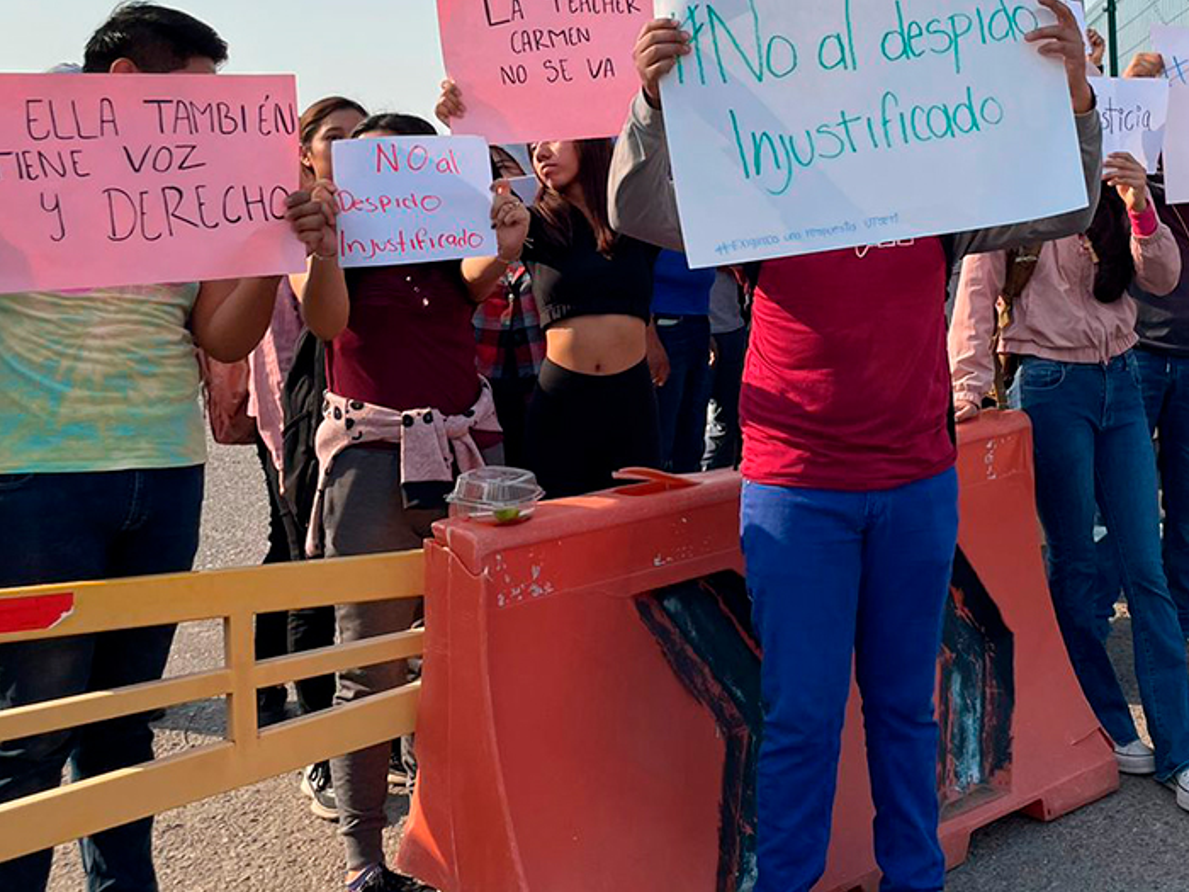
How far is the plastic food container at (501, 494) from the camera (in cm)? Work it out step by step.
Opposite edges: (449, 495), (543, 494)
Actual size ≈ 20.3 cm
Apparent size = √((543 − 449)² + (495 − 494)²) = 94 px
Focal length ≈ 1460 px
Distance = focal length × actual size / apparent size = 1460 × 20.3 / 94 = 315.3 cm
